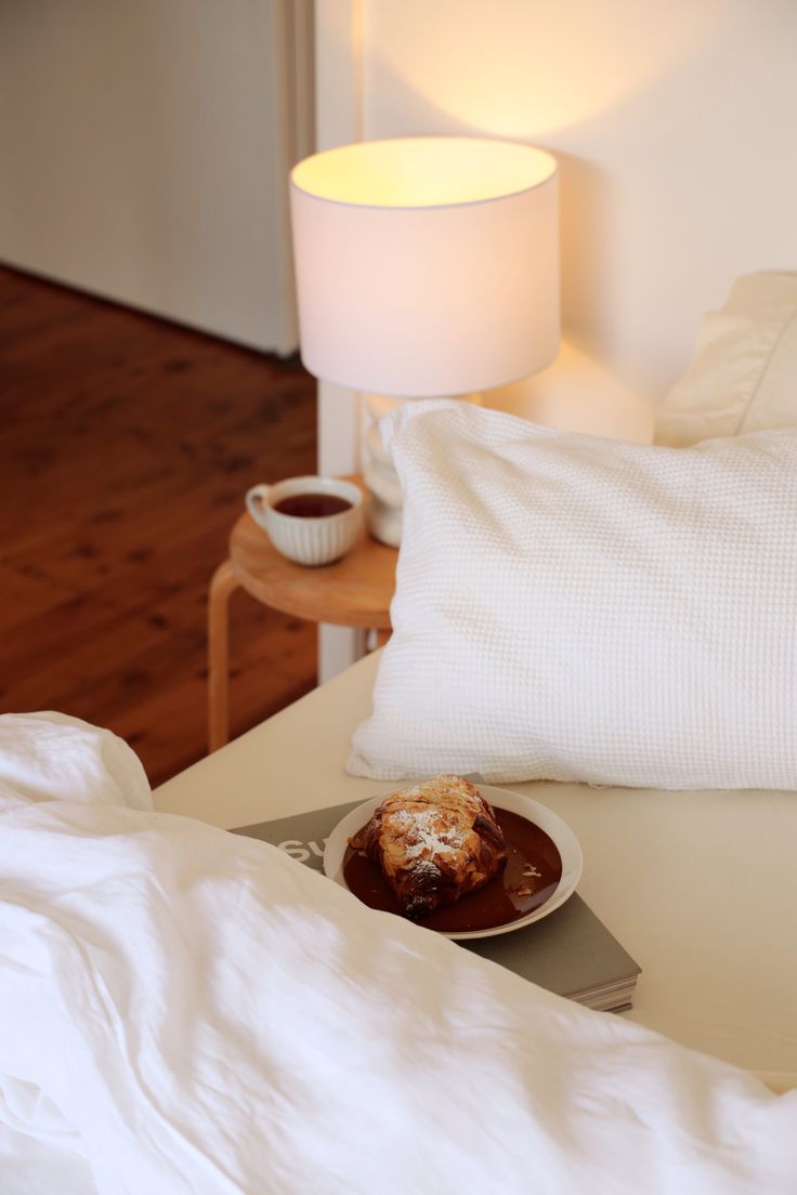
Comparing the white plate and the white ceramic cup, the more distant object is the white ceramic cup.
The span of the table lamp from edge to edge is 0.28 m.
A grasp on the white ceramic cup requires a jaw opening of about 0.12 m.
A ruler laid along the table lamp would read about 0.42 m.
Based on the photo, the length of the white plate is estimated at 0.21 m.
